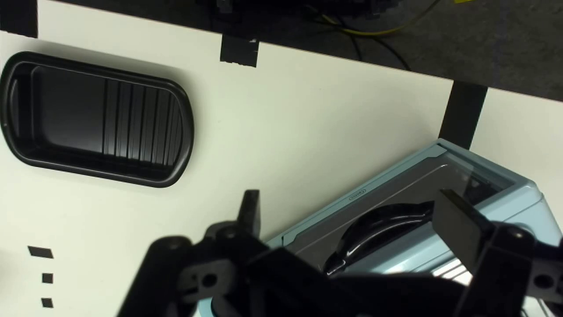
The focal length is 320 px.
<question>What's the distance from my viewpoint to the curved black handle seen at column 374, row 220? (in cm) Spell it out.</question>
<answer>Thirty-one centimetres.</answer>
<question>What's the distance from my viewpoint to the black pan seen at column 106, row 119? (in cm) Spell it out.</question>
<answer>Forty-six centimetres.</answer>
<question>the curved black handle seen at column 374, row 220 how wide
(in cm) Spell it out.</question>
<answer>Four centimetres.</answer>
